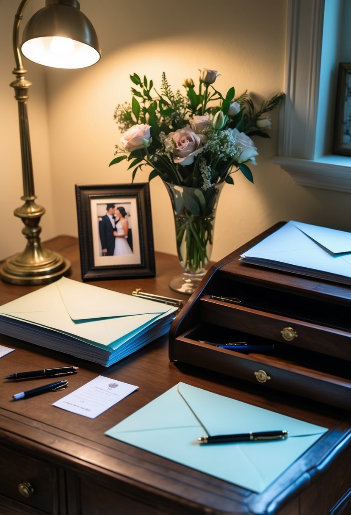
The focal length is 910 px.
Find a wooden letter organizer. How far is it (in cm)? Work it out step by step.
Position in the image: (269, 321)
Opposite edges: (188, 303), (350, 355)
Size in the image = √((350 − 188)² + (355 − 303)²) = 170 px
Actual size ≈ 27.8 cm
Depth = focal length × actual size ÷ size in the image = 910 × 27.8 ÷ 170 = 148.8 cm
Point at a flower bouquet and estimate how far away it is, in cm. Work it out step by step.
Position in the image: (191, 152)
Opposite edges: (188, 79), (193, 289)
Size in the image = √((193 − 188)² + (289 − 79)²) = 210 px
Actual size ≈ 39.0 cm
Depth = focal length × actual size ÷ size in the image = 910 × 39.0 ÷ 210 = 169.0 cm
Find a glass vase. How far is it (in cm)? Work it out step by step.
Position in the image: (192, 231)
Opposite edges: (189, 293), (195, 187)
Size in the image = √((195 − 189)² + (293 − 187)²) = 106 px
Actual size ≈ 20.3 cm
Depth = focal length × actual size ÷ size in the image = 910 × 20.3 ÷ 106 = 174.3 cm
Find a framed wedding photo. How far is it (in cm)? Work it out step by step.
Position in the image: (114, 231)
Opposite edges: (109, 185), (121, 278)
Size in the image = √((121 − 109)² + (278 − 185)²) = 94 px
Actual size ≈ 19.0 cm
Depth = focal length × actual size ÷ size in the image = 910 × 19.0 ÷ 94 = 183.9 cm
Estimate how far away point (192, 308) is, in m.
1.54
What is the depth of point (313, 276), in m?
1.49
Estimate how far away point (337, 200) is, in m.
1.76
